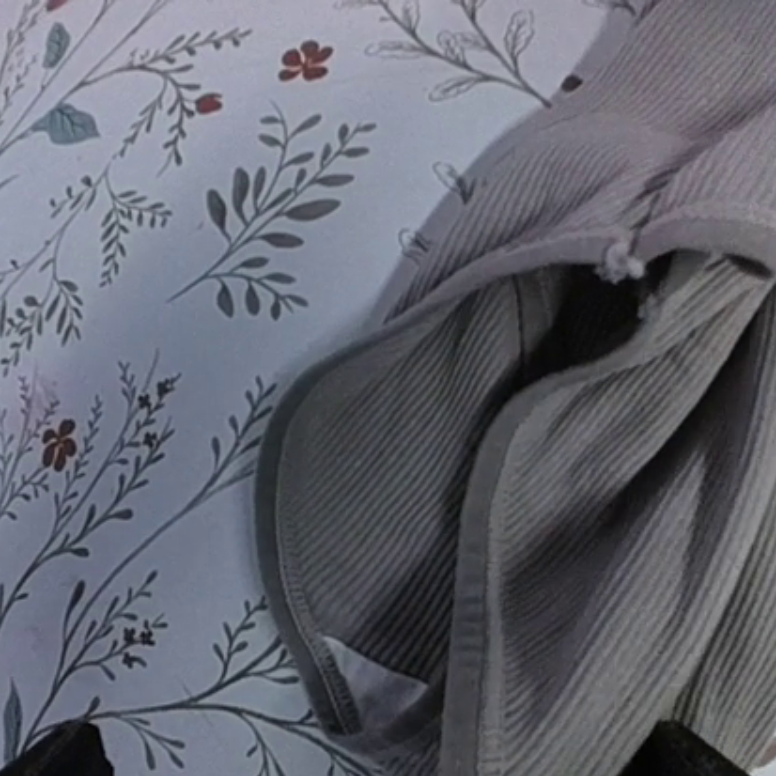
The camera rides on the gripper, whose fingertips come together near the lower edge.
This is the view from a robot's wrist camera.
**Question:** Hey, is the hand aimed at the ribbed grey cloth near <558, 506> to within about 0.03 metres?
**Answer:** no

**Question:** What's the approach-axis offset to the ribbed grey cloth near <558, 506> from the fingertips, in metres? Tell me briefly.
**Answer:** 0.028 metres or so.

